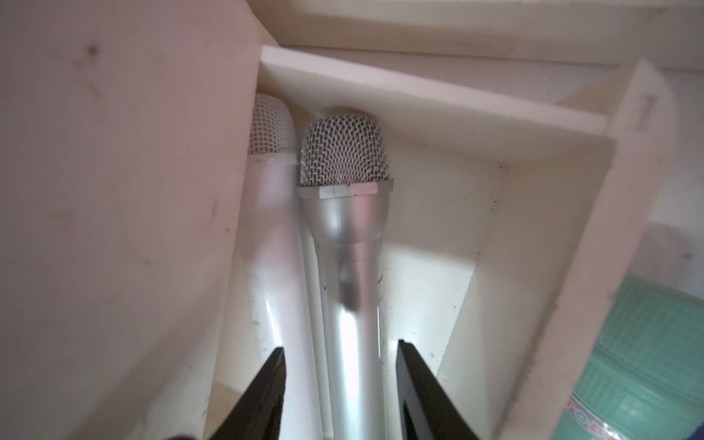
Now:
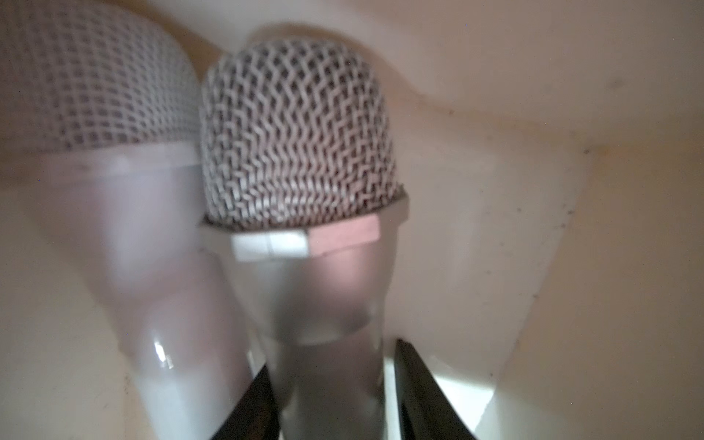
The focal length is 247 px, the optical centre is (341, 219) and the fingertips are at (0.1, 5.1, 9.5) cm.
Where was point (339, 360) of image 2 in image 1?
[358, 257]
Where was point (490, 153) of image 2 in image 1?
[448, 167]
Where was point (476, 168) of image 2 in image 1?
[441, 175]
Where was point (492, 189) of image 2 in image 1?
[450, 187]
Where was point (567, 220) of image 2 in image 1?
[493, 206]
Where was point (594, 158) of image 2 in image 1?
[504, 170]
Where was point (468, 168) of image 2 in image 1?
[436, 175]
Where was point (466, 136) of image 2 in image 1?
[433, 157]
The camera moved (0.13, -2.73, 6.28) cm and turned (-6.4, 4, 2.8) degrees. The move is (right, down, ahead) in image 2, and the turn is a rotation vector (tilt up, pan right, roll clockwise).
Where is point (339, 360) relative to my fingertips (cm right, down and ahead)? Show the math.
Match in image 1: (358, 257)
Lens distortion: small
Corrected for the turn = (358, 257) rotated by (6.4, -4, -2.8) degrees = (342, 229)
Disparity in y = 229 - 360 = -131 px
Pixels from centre = 229 - 219 = 10 px
Depth = (focal length * move down - pixels from centre * move ahead) / disparity = (247 * (-2.73) - 10 * 6.28) / (-131) = (-674.31 - 62.8) / (-131) = -737.11 / (-131) = 5.6 cm
Right of the camera ≈ 0.0 cm
Down from the camera ≈ 3.0 cm
From the fingertips = (right, down, depth) - fingertips = (0.0, 3.0, 5.6) - (0.1, 5.1, 9.5) = (-0.1, -2.1, -3.9) cm
Between the fingers? no
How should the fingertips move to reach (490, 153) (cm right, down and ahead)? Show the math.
Match in image 1: (448, 167)
Lens distortion: small
Corrected for the turn = (448, 167) rotated by (6.4, -4, -2.8) degrees = (428, 134)
Disparity in x = 428 - 490 = -62 px
Pixels from centre = 428 - 341 = 87 px
Depth = (focal length * move right - pixels from centre * move ahead) / disparity = (247 * 0.13 - 87 * 6.28) / (-62) = (32.11 - 546.36) / (-62) = -514.25 / (-62) = 8.3 cm
Right of the camera = (x - centre x) * depth / focal length = (490 - 341) * 8.3 / 247 = 5.0 cm
Down from the camera = (y - centre y) * depth / focal length = (153 - 219) * 8.3 / 247 = -2.2 cm
From the fingertips = (right, down, depth) - fingertips = (5.0, -2.2, 8.3) - (0.1, 5.1, 9.5) = (4.9, -7.3, -1.2) cm
Between the fingers? no
